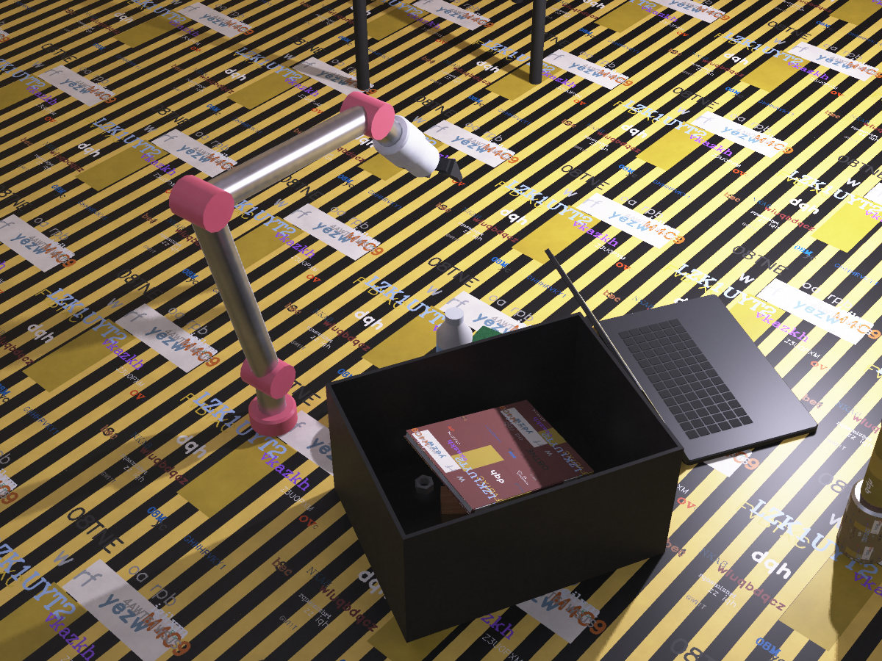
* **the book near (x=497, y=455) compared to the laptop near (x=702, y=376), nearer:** The book
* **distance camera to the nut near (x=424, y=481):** 192 cm
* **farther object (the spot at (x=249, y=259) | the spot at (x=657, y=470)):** The spot at (x=249, y=259)
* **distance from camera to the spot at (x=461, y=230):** 240 cm
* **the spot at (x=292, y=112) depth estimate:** 271 cm
